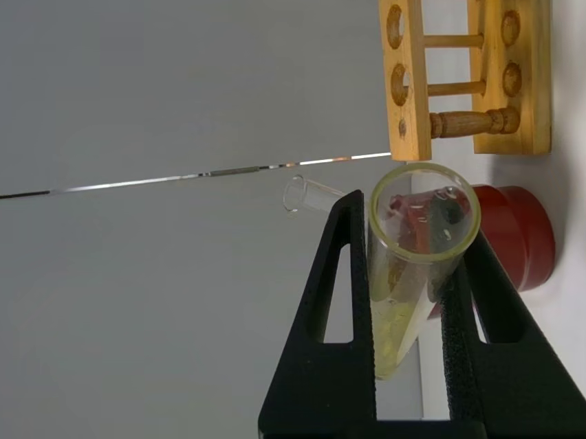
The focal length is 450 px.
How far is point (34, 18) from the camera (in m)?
0.35
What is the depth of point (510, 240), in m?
0.26
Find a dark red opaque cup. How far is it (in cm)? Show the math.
Location: (515, 222)
Edge pixels: (494, 187), (547, 279)
Size in the image = √((547 - 494)² + (279 - 187)²) = 106 px
Physical size ≈ 6.5 cm
Depth = focal length · physical size / size in the image = 450 · 6.5 / 106 = 27.6 cm
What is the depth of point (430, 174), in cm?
10.0
